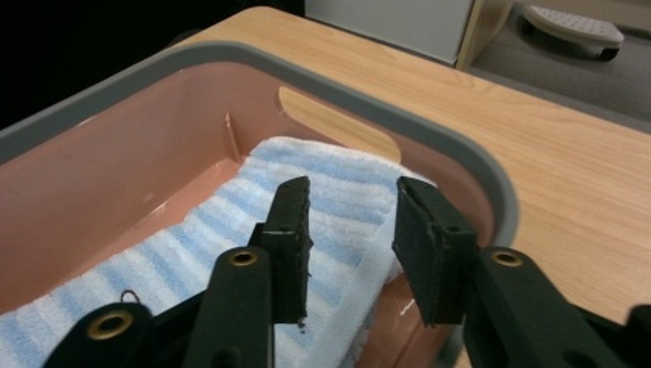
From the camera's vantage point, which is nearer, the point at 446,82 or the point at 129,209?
the point at 129,209

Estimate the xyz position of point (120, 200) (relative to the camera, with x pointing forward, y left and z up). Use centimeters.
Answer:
(19.9, 12.3, -1.0)

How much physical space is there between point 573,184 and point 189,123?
26.3 cm

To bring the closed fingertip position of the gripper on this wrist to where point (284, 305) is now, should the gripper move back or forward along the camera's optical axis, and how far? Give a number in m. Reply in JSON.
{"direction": "back", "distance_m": 0.036}

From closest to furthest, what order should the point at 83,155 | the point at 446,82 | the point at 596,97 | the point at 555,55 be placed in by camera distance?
1. the point at 83,155
2. the point at 446,82
3. the point at 596,97
4. the point at 555,55

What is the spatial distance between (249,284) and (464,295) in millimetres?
47

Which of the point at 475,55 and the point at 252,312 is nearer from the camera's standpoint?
the point at 252,312

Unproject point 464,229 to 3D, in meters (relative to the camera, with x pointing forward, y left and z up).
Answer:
(0.073, -0.030, -0.010)

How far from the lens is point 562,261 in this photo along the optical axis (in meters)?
0.20

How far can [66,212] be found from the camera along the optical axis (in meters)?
0.18

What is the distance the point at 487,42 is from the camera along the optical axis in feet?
4.74

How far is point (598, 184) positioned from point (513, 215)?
0.571 ft

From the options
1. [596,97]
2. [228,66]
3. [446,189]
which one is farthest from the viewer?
[596,97]

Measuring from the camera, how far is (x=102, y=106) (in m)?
0.17

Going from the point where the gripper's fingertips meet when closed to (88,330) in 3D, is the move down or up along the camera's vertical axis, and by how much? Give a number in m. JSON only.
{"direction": "down", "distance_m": 0.017}

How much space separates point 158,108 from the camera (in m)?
0.19

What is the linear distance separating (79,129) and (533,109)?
0.33 meters

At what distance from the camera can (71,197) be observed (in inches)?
6.91

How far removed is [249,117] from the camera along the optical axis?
8.53 inches

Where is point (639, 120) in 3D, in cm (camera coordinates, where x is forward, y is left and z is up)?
(112.8, -107.0, 21.5)

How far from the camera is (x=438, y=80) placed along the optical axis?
0.32 metres

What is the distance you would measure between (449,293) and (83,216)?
0.20 meters

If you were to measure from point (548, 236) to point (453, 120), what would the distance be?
11.7 cm

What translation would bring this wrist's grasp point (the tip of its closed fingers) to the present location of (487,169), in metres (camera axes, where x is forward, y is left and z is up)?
(0.013, -0.052, 0.012)

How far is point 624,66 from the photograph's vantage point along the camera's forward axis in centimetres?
132.5

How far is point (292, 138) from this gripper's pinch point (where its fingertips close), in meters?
0.10

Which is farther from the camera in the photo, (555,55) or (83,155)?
(555,55)
